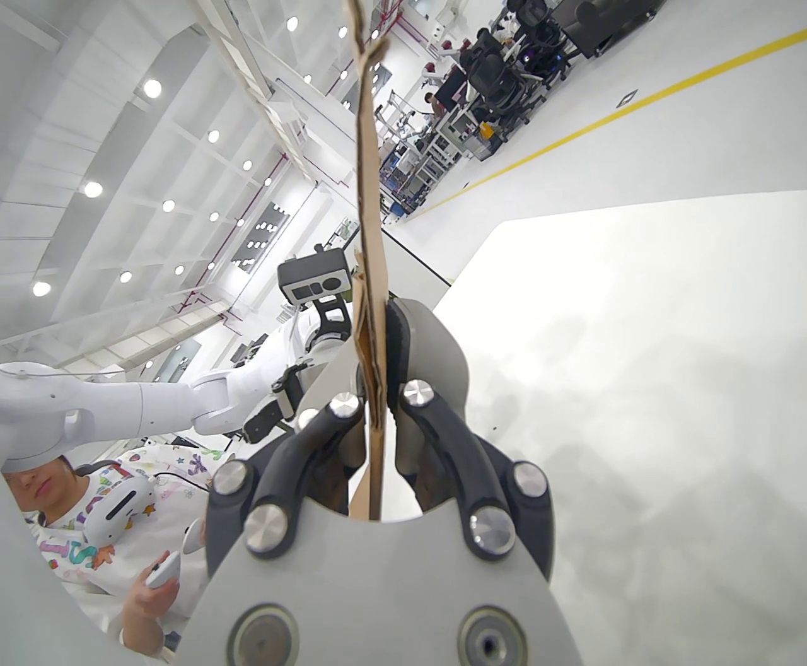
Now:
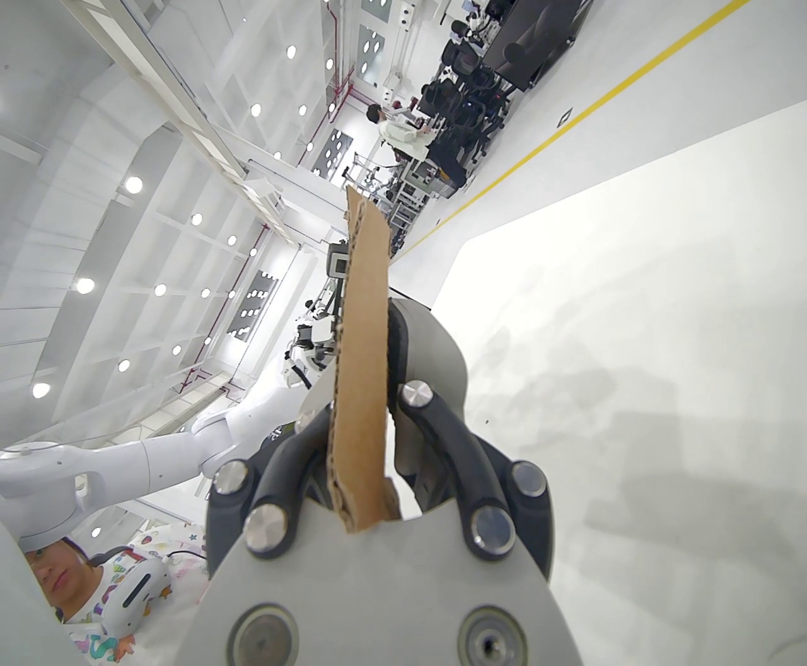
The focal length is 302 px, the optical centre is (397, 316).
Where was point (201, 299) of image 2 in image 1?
[209, 222]
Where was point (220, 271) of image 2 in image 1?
[232, 196]
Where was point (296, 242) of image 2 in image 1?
[313, 179]
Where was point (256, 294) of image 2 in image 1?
[265, 226]
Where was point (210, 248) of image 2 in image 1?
[224, 170]
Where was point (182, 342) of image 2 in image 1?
[185, 263]
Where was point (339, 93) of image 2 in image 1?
[386, 20]
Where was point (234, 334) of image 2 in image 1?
[238, 264]
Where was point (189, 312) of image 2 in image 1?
[195, 233]
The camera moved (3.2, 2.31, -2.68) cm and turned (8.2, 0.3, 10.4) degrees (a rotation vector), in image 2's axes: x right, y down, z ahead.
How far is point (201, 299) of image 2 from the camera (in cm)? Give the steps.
In image 1: (209, 222)
Lens distortion: small
Without the rotation = (209, 222) rotated by (-8.2, -0.3, -10.4) degrees = (202, 302)
Disparity in y = 302 - 299 = 3 px, too small to triangulate
Estimated depth ≈ 620.1 cm
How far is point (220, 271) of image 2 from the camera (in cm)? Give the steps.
In image 1: (232, 196)
Lens distortion: small
Without the rotation = (232, 196) rotated by (-8.2, -0.3, -10.4) degrees = (222, 273)
Disparity in x = 222 - 220 = 2 px, too small to triangulate
Estimated depth ≈ 634.8 cm
